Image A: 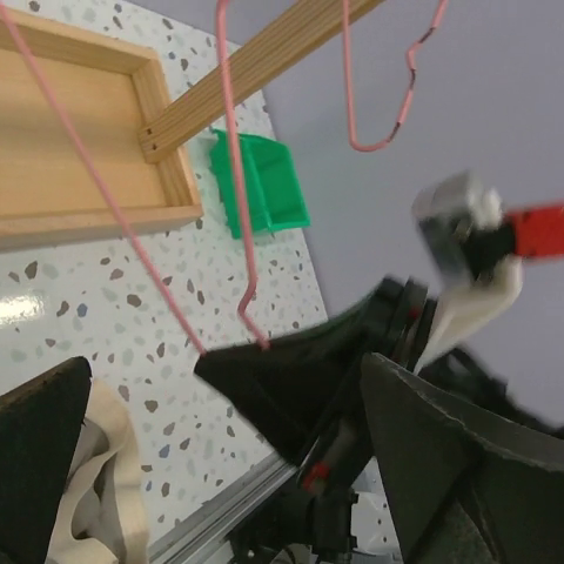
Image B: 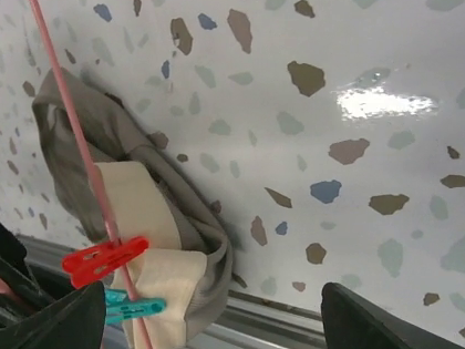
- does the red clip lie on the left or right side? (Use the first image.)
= right
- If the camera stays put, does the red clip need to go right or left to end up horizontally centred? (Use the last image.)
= right
